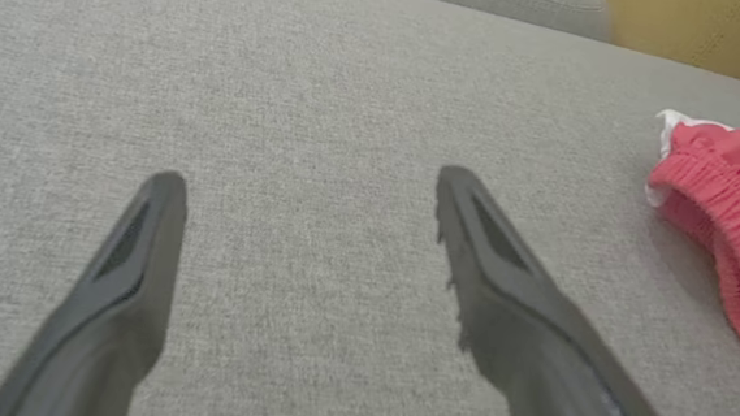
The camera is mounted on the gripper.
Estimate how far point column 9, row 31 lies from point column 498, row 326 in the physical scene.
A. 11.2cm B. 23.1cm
B
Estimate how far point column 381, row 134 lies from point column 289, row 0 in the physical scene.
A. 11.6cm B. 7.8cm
A
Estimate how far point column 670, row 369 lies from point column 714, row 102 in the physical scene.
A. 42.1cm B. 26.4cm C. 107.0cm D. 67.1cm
B
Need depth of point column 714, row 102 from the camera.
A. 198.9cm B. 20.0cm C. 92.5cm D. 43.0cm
D
